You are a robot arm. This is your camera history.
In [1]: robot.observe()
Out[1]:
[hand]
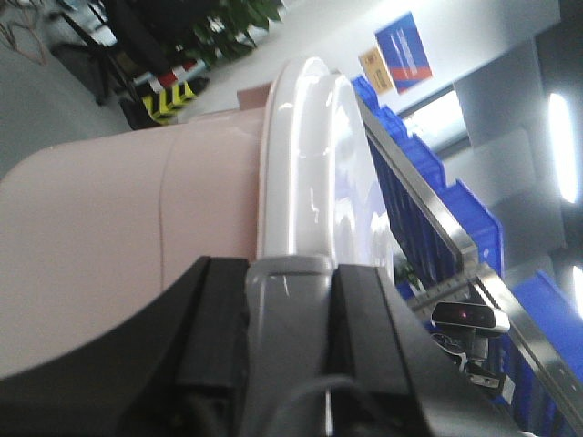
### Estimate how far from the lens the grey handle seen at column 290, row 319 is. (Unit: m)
0.101 meters.

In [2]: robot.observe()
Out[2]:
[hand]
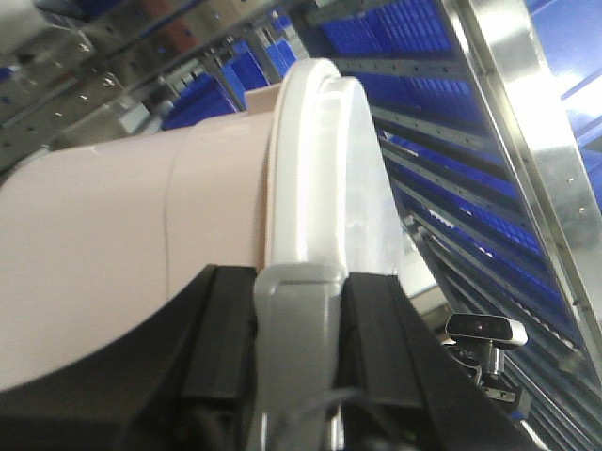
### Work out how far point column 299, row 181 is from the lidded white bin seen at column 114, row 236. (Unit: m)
0.076 meters.

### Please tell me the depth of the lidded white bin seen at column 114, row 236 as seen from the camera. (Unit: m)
0.159 meters.

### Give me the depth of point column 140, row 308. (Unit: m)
0.155 meters.

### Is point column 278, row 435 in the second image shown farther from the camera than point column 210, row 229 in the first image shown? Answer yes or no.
No.

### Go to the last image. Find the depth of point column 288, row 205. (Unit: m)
0.116 meters.

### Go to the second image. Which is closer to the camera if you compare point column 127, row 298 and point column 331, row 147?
Point column 331, row 147.

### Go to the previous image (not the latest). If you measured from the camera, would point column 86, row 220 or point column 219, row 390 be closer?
Point column 219, row 390.

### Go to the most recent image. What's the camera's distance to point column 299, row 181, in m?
0.118 meters.

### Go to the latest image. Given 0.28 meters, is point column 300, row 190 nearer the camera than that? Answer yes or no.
Yes.

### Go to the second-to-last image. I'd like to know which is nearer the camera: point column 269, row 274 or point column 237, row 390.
Point column 237, row 390.

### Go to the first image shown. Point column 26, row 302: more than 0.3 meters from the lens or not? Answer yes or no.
No.

